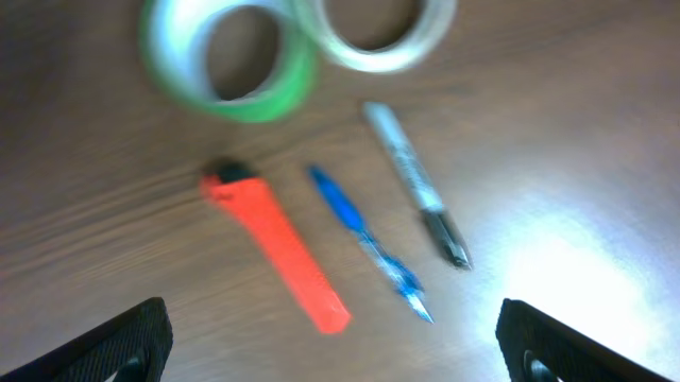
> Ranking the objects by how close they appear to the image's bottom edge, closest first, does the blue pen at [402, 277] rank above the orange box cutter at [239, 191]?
yes
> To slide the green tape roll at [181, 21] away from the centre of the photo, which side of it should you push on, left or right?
right
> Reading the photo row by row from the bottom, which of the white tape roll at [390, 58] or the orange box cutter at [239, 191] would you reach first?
the orange box cutter
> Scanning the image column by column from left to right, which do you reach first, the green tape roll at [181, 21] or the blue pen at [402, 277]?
the green tape roll
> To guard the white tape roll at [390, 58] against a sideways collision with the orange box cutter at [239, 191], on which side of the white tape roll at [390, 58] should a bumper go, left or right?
left
